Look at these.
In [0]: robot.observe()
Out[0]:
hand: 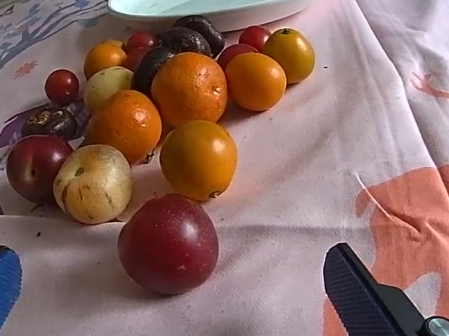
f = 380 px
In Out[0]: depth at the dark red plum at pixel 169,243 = 131 millimetres
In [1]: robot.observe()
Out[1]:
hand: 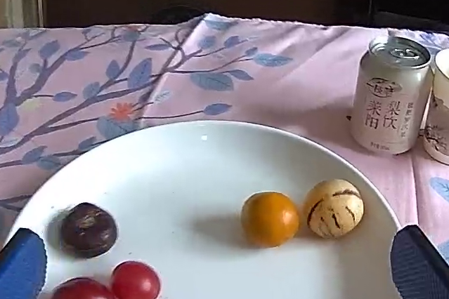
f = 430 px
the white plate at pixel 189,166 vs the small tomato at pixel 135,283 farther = The white plate
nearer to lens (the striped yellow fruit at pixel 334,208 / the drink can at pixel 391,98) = The striped yellow fruit
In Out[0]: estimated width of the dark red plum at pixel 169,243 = 38 millimetres
